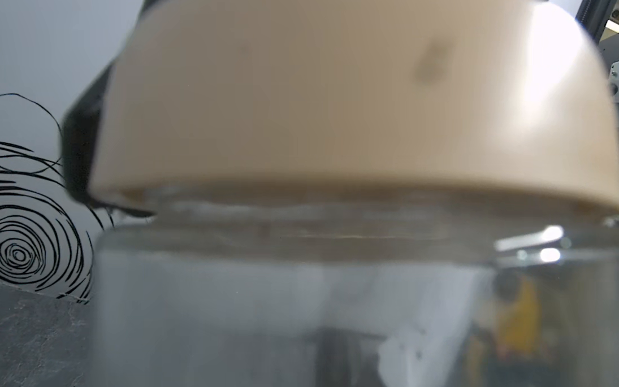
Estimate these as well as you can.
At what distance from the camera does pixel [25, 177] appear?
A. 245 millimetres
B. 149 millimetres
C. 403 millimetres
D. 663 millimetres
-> D
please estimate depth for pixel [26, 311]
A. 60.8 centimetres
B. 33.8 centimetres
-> A
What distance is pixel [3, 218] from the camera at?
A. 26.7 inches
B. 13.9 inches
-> A
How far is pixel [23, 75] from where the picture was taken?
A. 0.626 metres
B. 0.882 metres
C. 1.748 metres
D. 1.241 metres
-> A
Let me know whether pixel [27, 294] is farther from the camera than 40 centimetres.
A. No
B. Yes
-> B
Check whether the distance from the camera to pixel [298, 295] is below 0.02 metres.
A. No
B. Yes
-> A
